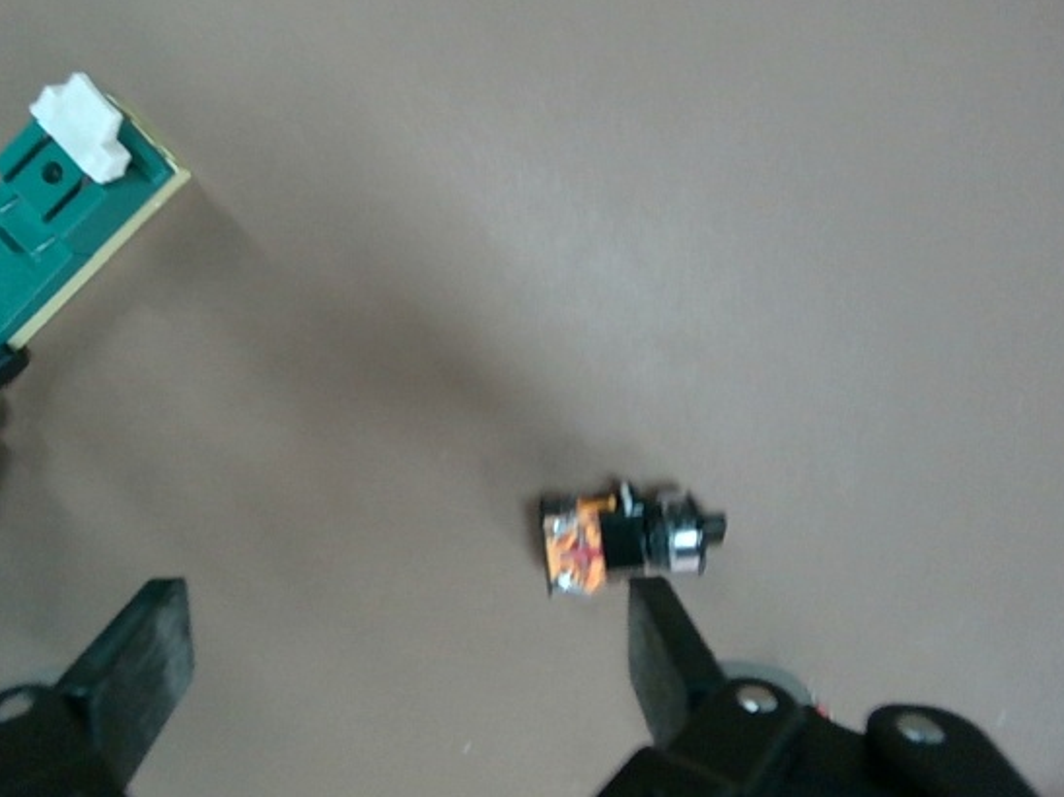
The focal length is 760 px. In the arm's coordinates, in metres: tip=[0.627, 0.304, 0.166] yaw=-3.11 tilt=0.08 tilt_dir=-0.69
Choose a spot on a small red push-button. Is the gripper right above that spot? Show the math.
Small red push-button: at (625, 537)
Where the gripper would land: (451, 440)
Error right in the picture ≈ 0.073 m
Error up in the picture ≈ -0.035 m
Picture right, in the arm's axes = (cos(yaw), sin(yaw)) = (cos(-3.11), sin(-3.11)) = (-1.000, -0.032)
Picture up, in the arm's axes = (-sin(yaw), cos(yaw)) = (0.032, -1.000)
Move = error right · picture right + error up · picture up = 0.073 · (-1.000, -0.032) + (-0.035) · (0.032, -1.000) = (-0.074, 0.033) m
Target = tip + move = (0.627, 0.304) + (-0.074, 0.033) = (0.553, 0.337) m
Distance to move = √((-0.074)² + 0.033²) = 0.081 m
Lined up (within 0.02 m)? 0.081 ≥ 0.02, so no
